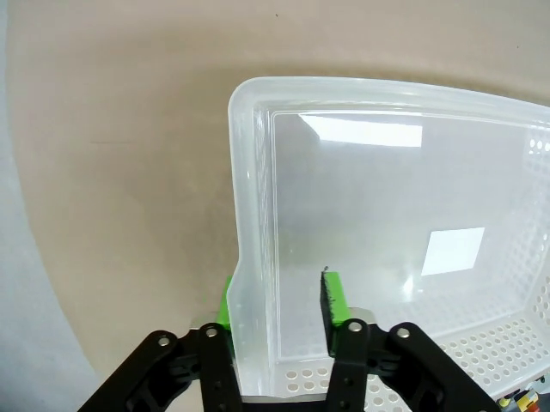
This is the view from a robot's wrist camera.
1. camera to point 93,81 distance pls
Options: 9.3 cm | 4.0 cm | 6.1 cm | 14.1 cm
14.1 cm
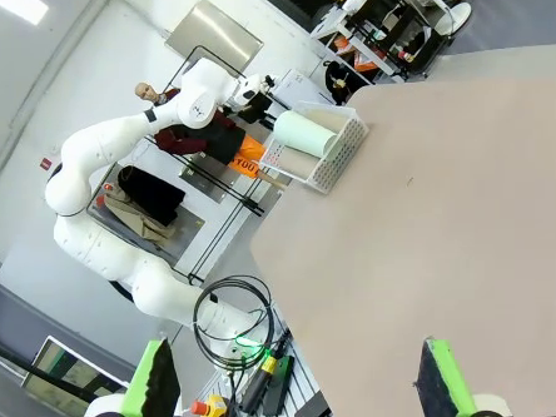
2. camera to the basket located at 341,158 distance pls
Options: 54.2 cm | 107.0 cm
107.0 cm
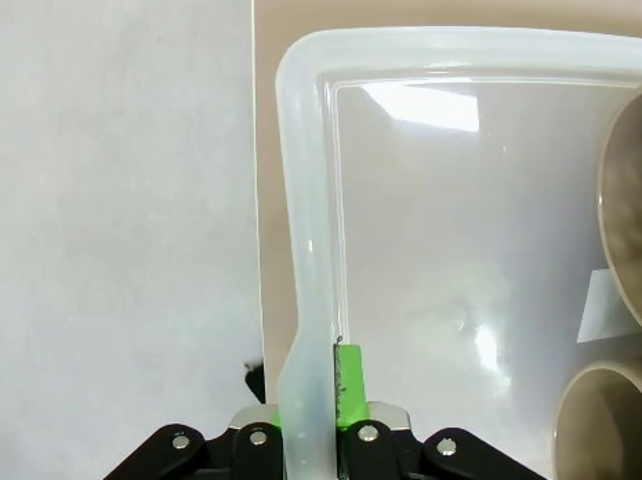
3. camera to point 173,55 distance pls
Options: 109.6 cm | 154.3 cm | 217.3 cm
109.6 cm
